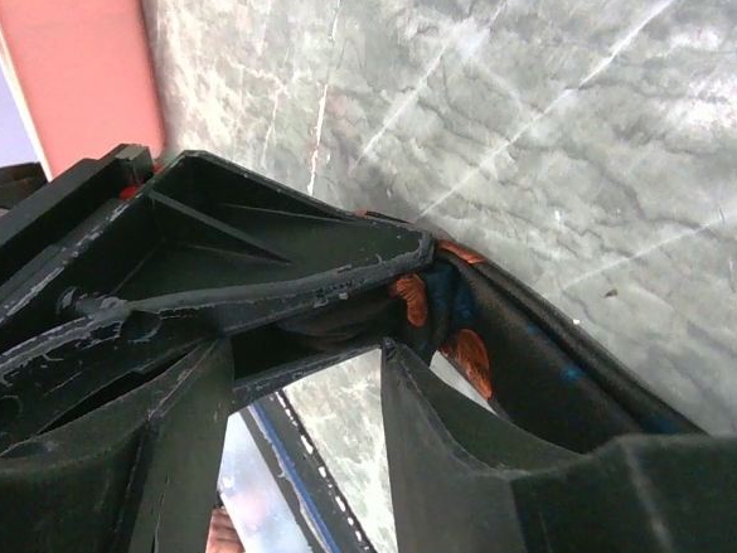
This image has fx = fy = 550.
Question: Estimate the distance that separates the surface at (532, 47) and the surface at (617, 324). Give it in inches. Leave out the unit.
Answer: 2.4

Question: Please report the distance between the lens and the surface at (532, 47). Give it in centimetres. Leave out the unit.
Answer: 11.5

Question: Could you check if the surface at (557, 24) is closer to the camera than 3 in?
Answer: no

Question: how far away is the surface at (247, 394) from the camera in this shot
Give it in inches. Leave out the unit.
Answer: 6.2

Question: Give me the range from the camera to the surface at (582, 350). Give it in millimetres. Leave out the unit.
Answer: 127

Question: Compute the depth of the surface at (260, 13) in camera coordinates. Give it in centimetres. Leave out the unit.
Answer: 20.7

